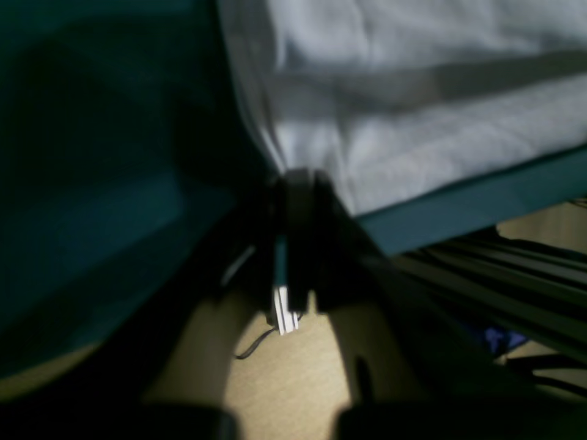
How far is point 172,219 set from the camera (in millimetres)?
104

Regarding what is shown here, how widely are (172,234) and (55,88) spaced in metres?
0.050

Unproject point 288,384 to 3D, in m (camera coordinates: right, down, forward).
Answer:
(-0.015, 0.546, 1.093)

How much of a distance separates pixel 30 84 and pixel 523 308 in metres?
0.361

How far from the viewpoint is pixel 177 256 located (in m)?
0.106

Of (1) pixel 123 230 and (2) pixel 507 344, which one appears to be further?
(2) pixel 507 344

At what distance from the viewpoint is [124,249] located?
0.100 metres

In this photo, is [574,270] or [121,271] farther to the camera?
[574,270]

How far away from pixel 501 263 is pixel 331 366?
0.949 meters

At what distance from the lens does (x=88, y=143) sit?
9.3 centimetres

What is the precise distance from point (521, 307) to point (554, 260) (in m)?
0.059

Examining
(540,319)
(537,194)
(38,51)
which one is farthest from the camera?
(540,319)

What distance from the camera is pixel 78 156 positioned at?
9.2 centimetres

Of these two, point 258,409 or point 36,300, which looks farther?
point 258,409

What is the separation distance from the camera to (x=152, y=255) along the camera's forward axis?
0.103 m

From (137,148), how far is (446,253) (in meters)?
0.340

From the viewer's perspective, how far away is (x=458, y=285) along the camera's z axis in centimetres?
34.6

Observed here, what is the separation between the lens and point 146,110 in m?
0.099

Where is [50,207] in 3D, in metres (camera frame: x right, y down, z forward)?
(-0.067, -0.003, 0.091)

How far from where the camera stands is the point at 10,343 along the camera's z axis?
91 mm

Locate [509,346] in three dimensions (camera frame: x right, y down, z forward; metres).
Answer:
(0.227, 0.134, 0.345)

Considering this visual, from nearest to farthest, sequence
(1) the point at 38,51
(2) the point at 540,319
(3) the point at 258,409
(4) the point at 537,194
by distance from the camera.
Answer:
(1) the point at 38,51 < (4) the point at 537,194 < (2) the point at 540,319 < (3) the point at 258,409

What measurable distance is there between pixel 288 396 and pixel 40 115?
1184mm
